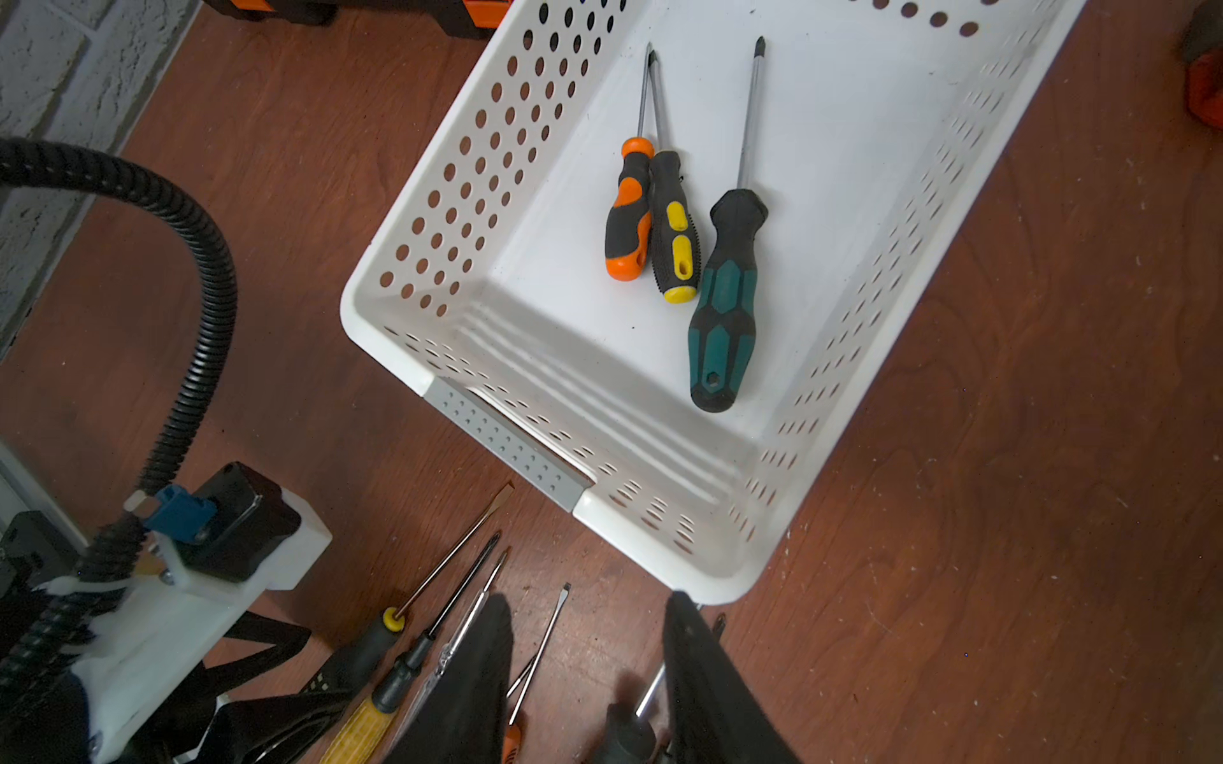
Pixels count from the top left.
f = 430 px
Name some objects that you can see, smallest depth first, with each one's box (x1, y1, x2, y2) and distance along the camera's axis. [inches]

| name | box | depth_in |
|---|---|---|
| teal black screwdriver | [688, 37, 768, 413] | 8.1 |
| black screwdriver | [647, 50, 701, 304] | 8.8 |
| orange black screwdriver | [605, 46, 654, 281] | 9.3 |
| yellow screwdriver | [322, 532, 501, 764] | 9.4 |
| white plastic basket | [341, 0, 1084, 604] | 10.9 |

